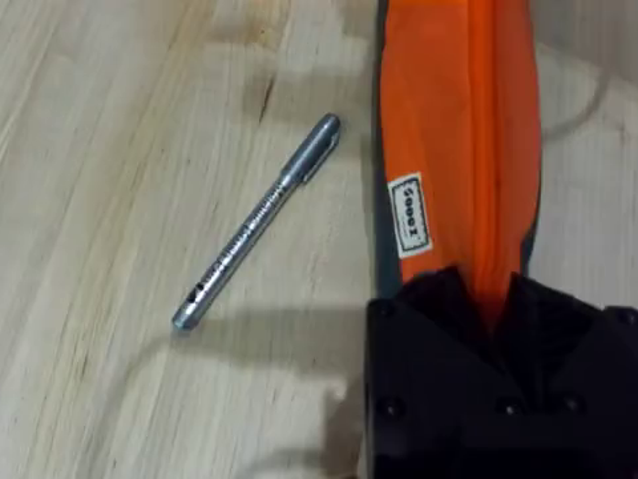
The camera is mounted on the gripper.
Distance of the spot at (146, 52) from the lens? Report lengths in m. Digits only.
0.303
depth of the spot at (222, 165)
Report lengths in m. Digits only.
0.281
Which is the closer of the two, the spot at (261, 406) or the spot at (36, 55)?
spot at (261, 406)
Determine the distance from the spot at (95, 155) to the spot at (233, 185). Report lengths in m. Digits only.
0.081
